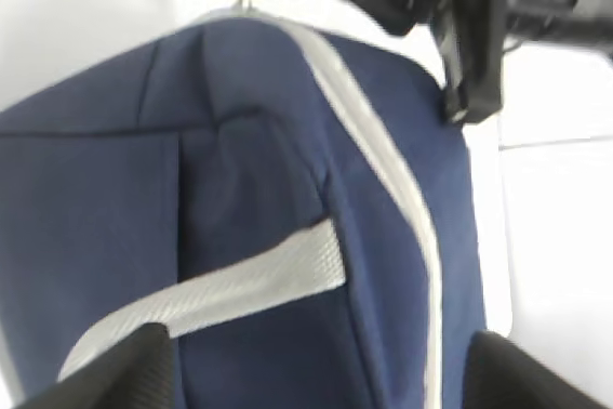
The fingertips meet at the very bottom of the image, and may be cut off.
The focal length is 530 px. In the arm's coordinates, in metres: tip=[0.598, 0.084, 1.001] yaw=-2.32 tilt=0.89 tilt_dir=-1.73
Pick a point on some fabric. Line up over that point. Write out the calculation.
Fabric: pixel (170, 162)
Going straight down, the gripper lands at: (19, 333)
Gap right in the picture ≈ 0.014 m
Gap up in the picture ≈ 0.070 m
Picture right, in the arm's axes = (cos(yaw), sin(yaw)) = (cos(-2.32), sin(-2.32)) = (-0.681, -0.732)
Picture up, in the arm's axes = (-sin(yaw), cos(yaw)) = (0.732, -0.681)
Move = gap right × picture right + gap up × picture up = 0.014 × (-0.681, -0.732) + 0.070 × (0.732, -0.681) = (0.042, -0.058) m
New position = tip + move = (0.598, 0.084) + (0.042, -0.058) = (0.640, 0.026) m
Length of the move = √(0.042² + (-0.058)²) = 0.072 m
Lined up to begin with (within 0.02 m)? 0.072 ≥ 0.02, so no
